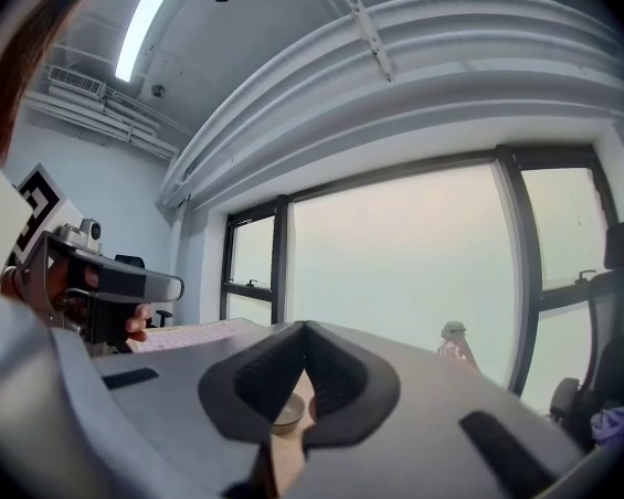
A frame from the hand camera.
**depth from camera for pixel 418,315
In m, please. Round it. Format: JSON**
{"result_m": 0.9}

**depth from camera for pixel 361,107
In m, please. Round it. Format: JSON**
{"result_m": 0.8}

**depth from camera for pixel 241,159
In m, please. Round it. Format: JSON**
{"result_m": 1.2}

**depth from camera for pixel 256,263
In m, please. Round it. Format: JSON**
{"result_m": 1.6}

